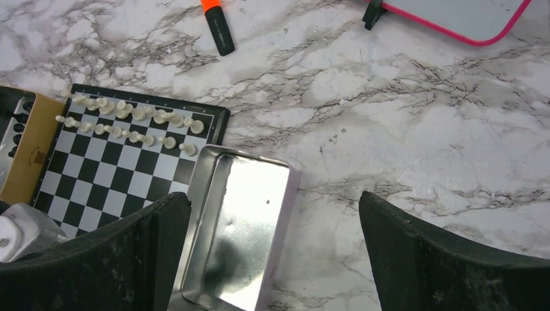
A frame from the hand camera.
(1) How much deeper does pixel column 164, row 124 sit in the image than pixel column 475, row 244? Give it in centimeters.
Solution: 33.6 centimetres
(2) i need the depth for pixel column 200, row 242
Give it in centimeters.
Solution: 37.6 centimetres
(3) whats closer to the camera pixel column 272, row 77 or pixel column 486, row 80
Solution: Pixel column 486, row 80
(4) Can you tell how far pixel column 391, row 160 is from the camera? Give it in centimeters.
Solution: 33.5 centimetres
